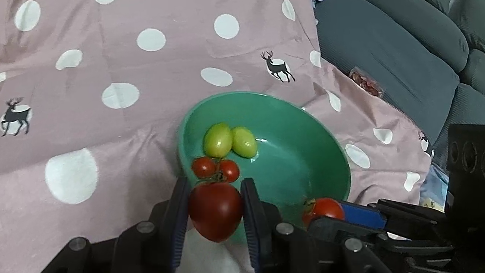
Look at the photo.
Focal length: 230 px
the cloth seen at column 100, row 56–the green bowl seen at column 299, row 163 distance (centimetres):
44.5
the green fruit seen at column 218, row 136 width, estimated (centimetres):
3.9
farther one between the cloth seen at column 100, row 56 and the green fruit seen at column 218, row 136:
cloth
